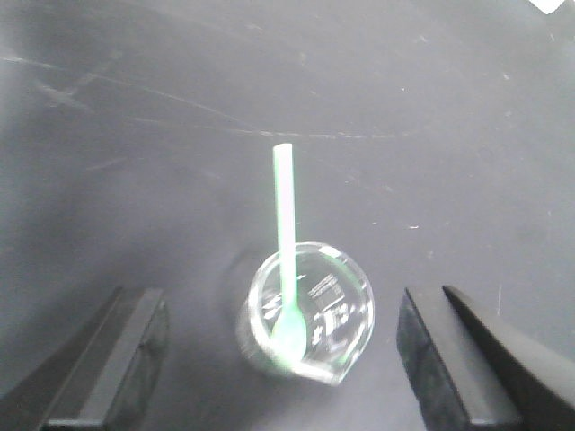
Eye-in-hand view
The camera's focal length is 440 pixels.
> Range to the point at x=203, y=93?
Maybe 279 millimetres.
> How far into the scene is the point at x=98, y=395, counting from the camera?
I'd say 80 millimetres.
> Depth ordering question: the point at x=476, y=286 in front of the point at x=134, y=298 relative to the camera?
No
